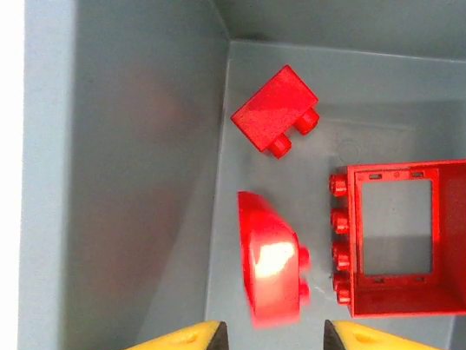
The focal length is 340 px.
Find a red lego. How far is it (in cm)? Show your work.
Position in the image: (282, 104)
Opposite edges: (251, 140), (308, 88)
Size in the image = sqrt((308 - 251)^2 + (140 - 88)^2) = 77 px
Real size: about 3.1 cm
Distance from the camera = focal length * real size / size in the image = 340 * 3.1 / 77 = 13.7 cm
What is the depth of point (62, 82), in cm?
5.8
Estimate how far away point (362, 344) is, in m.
0.073
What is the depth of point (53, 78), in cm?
5.7
